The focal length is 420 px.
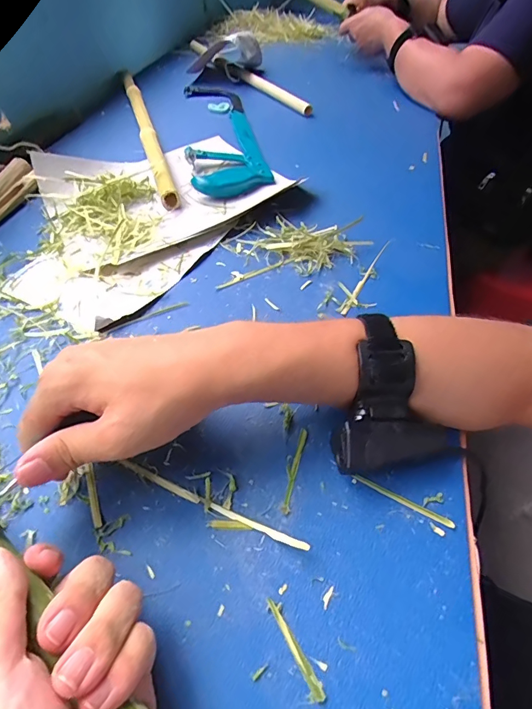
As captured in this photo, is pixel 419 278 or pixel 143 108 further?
pixel 143 108

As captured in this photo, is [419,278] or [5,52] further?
[5,52]

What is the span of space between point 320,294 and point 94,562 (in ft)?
0.98

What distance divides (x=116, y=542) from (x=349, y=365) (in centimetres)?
18.2

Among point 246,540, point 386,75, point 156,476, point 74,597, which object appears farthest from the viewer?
point 386,75

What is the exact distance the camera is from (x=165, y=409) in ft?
0.77

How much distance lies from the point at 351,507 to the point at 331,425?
6.2 centimetres

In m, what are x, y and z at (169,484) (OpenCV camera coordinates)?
(-0.066, 0.088, 0.286)

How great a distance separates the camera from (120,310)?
387mm

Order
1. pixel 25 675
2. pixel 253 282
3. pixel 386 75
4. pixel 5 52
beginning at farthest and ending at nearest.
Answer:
pixel 386 75 > pixel 5 52 > pixel 253 282 > pixel 25 675

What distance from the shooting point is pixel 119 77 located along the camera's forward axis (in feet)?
2.54

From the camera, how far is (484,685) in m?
0.22

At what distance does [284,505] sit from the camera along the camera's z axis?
0.911 ft

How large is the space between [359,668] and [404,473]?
11.9 centimetres

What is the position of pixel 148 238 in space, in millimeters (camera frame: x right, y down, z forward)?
(-129, -126, 459)

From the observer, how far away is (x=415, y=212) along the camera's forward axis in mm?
557

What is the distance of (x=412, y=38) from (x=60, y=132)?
24.56 inches

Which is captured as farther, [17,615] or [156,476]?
[156,476]

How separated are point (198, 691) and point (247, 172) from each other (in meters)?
0.52

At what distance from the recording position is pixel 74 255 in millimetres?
437

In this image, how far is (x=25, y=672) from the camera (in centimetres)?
16.4

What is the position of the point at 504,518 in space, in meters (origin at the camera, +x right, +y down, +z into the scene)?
(0.634, 0.435, 1.121)

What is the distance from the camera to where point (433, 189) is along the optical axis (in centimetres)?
56.2
